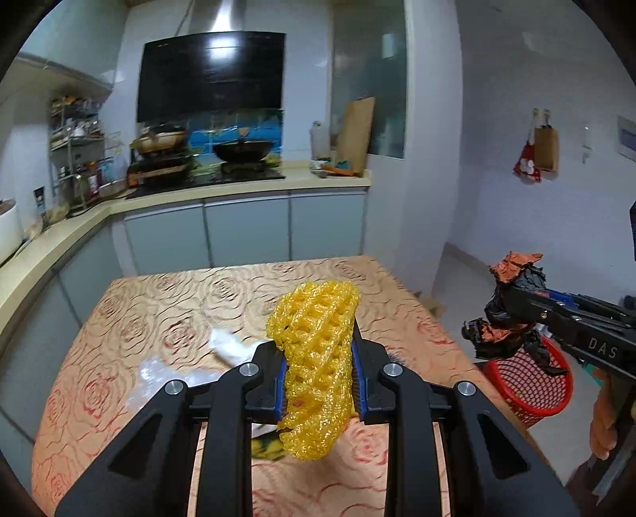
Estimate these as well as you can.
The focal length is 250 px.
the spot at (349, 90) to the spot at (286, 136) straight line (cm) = 49
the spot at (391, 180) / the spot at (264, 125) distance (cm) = 87
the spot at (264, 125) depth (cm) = 130
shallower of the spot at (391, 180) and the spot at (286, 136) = spot at (391, 180)
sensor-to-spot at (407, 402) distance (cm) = 6
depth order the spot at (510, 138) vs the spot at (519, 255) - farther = spot at (510, 138)
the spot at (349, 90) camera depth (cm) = 112
